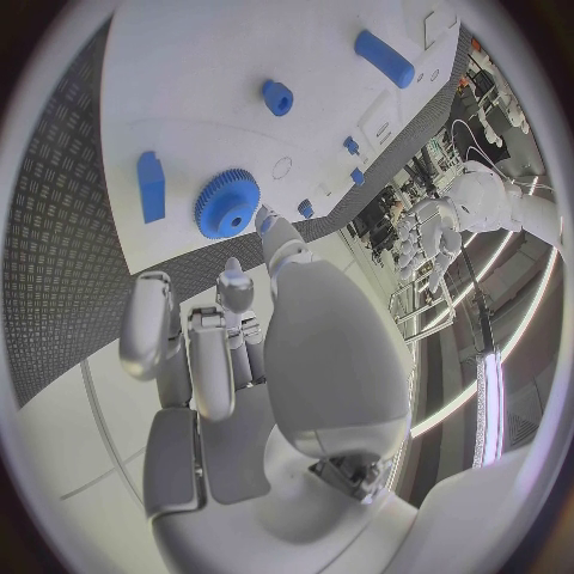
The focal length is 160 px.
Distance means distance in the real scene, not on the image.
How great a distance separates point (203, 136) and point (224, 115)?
17 mm

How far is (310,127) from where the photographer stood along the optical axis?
0.401 ft

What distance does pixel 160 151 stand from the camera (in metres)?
0.066

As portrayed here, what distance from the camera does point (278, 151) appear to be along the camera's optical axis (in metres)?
0.129

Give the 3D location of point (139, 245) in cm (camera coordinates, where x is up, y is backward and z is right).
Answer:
(2.8, -10.5, -12.1)

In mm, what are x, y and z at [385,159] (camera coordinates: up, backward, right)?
(259, -313, 264)

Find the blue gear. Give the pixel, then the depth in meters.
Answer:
(227, 202), 0.118 meters

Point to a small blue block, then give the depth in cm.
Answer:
[151, 185], 5.7 cm

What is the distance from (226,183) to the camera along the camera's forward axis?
111 millimetres

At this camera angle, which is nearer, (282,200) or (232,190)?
(232,190)

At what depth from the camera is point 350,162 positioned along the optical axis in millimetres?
227

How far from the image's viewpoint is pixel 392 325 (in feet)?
3.701

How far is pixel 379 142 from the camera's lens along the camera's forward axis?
20.2 cm

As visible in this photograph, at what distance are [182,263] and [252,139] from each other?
149mm

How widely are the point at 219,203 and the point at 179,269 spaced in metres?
0.119

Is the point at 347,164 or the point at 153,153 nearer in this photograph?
the point at 153,153

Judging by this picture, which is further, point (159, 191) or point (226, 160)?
point (226, 160)

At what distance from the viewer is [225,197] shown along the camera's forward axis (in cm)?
11.7

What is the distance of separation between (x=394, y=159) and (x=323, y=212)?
269 millimetres
